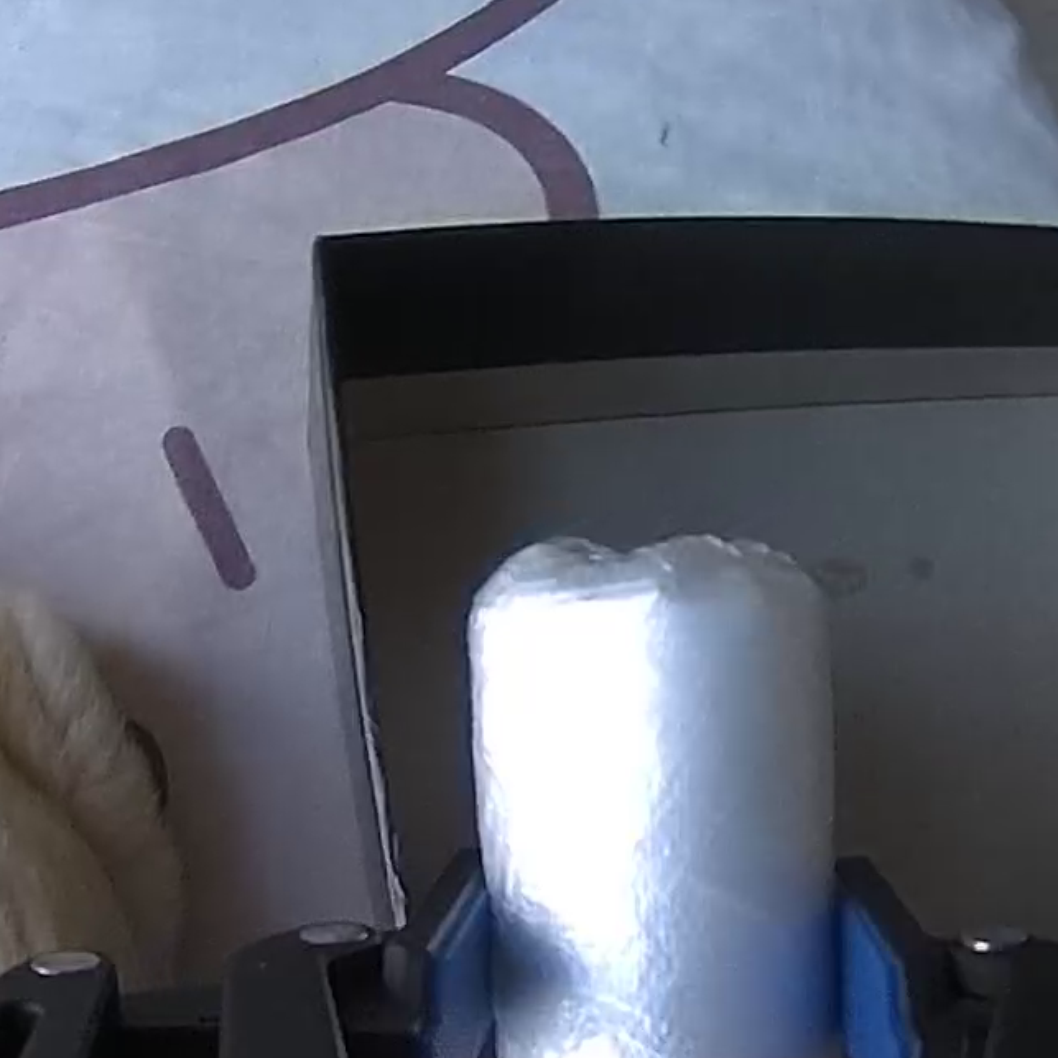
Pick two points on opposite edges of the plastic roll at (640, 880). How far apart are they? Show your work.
True size: about 3.8 cm
Edges: (488, 887), (829, 873)
Size in pixels = sqrt((829 - 488)^2 + (887 - 873)^2) = 341 px
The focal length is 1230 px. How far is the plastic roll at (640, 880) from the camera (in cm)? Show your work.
Distance = focal length * true size / size in pixels = 1230 * 3.8 / 341 = 13.7 cm
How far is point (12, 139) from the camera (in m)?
0.24
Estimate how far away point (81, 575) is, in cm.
21.3
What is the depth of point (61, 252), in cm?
23.2
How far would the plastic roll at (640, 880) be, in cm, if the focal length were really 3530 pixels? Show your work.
Distance = focal length * true size / size in pixels = 3530 * 3.8 / 341 = 39.3 cm
